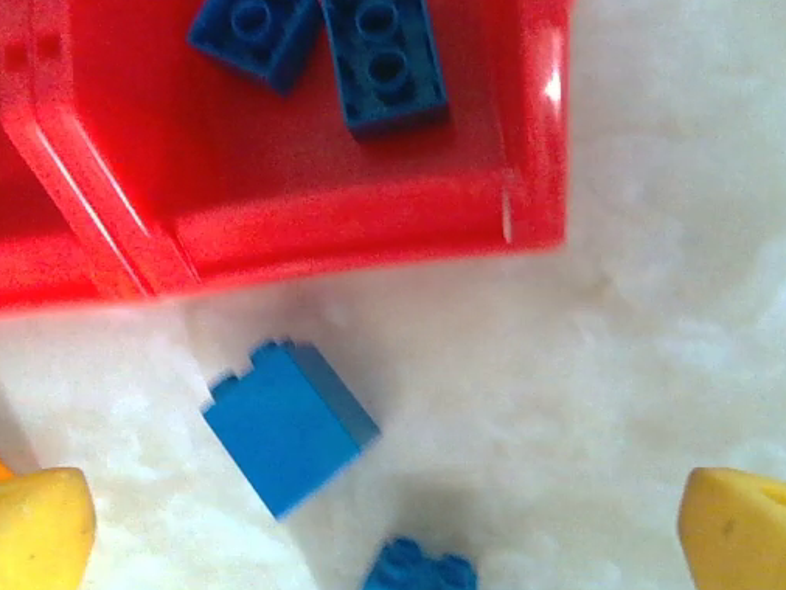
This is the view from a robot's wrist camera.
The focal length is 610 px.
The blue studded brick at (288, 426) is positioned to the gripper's left.
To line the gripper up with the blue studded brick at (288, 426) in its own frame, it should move 0.027 m left and 0.042 m down.
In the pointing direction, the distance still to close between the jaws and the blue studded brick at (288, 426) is 0.067 m.
